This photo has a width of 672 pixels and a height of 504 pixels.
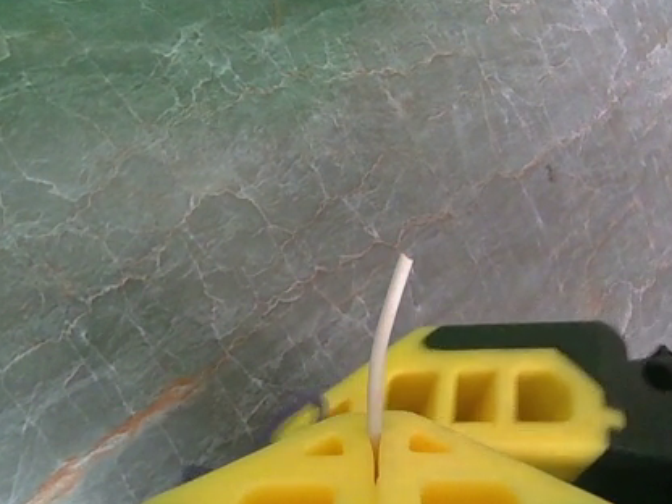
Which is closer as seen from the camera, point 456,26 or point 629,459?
point 629,459

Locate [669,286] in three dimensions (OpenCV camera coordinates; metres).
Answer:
(0.173, 0.018, 0.321)

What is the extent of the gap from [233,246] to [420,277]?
7.2 cm

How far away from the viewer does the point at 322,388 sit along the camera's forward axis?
19.5cm

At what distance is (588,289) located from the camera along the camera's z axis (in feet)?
0.916

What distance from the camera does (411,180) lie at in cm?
22.3

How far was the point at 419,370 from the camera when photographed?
0.123 m

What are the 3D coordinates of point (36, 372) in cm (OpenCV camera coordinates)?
(-6.9, 2.7, 15.1)

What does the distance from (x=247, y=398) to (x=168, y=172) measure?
6.6 cm

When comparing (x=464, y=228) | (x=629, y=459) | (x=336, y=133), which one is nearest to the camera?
(x=629, y=459)

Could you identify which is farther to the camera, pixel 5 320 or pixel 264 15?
pixel 264 15

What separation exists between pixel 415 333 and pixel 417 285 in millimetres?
90

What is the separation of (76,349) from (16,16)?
0.081m

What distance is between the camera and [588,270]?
28.1cm

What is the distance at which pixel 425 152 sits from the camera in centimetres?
22.8

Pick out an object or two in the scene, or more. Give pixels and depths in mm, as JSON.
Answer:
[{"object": "table", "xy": [183, 146], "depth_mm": 175}]

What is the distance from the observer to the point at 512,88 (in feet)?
0.856

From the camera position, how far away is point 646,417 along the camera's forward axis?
111 mm
